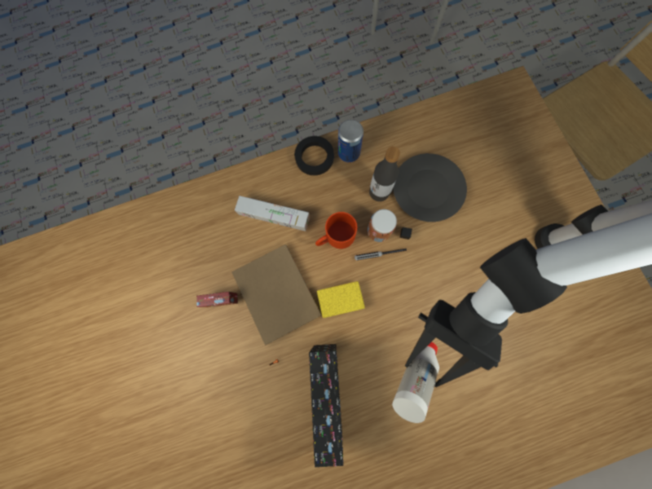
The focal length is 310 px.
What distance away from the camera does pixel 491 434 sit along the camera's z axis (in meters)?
0.771

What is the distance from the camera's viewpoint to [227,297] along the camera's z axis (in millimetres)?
794

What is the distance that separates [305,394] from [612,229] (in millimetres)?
712

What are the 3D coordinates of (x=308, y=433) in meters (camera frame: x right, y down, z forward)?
(-0.044, 0.473, 0.787)

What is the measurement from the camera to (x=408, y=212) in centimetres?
87.8

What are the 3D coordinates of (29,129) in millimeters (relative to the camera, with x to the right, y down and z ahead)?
(-1861, -719, 1978)

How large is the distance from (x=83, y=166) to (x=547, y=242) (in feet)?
7.770

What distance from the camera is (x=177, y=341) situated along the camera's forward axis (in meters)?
0.845

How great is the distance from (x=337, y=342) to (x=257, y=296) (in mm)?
245

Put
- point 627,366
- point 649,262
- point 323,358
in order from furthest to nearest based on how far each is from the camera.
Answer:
point 627,366, point 323,358, point 649,262

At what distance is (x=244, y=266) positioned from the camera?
2.817 ft

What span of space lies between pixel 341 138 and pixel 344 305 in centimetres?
43.3

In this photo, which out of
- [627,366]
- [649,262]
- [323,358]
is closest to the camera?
[649,262]

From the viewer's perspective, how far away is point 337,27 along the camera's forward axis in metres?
2.046

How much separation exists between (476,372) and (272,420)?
53.1cm

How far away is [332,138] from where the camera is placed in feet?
3.113

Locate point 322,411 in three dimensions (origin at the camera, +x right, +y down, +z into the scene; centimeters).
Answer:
(-0.8, 34.9, 65.9)

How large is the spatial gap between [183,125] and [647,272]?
2.731 meters

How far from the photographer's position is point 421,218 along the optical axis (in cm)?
87.3

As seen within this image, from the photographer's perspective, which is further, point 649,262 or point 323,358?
point 323,358

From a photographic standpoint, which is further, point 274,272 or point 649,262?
point 274,272

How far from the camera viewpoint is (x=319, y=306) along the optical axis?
0.849m
